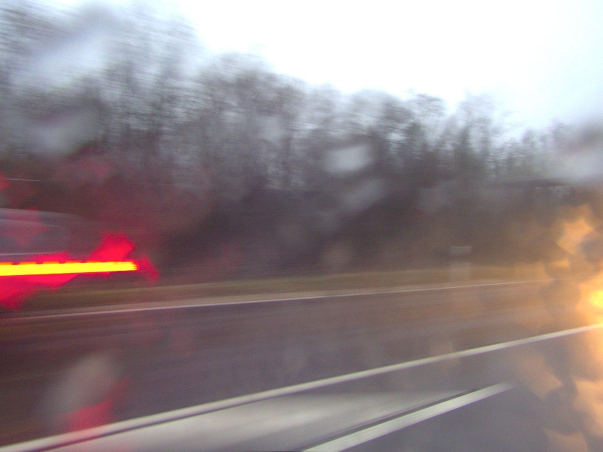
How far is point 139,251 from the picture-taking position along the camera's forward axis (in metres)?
4.05

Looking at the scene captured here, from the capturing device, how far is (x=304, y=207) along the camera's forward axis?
20482 millimetres

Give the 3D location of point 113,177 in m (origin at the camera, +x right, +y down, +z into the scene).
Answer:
(-7.74, -1.90, 14.93)

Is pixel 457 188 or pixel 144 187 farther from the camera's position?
pixel 457 188

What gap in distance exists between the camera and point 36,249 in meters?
3.52

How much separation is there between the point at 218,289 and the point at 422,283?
223 inches

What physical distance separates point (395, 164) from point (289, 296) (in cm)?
1667

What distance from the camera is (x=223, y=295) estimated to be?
324 inches

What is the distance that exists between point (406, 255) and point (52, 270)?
54.0ft

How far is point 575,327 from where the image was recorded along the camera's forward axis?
599cm

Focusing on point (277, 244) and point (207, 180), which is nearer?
point (207, 180)

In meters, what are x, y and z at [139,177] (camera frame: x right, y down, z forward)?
(-7.07, -2.03, 15.86)

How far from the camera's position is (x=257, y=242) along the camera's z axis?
603 inches

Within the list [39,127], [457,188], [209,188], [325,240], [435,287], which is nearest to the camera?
[435,287]

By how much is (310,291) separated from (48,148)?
9322 mm

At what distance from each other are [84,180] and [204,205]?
14.9 ft

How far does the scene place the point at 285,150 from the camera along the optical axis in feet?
53.5

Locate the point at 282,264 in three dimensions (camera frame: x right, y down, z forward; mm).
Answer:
(-756, 1452, 14343)

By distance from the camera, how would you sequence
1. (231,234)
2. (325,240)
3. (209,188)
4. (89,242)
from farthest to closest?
(325,240) → (209,188) → (231,234) → (89,242)

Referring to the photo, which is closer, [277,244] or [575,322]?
[575,322]

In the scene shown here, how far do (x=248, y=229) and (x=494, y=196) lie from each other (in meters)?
14.4

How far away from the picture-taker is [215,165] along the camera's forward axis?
16.5 m

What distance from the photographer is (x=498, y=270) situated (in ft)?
45.9
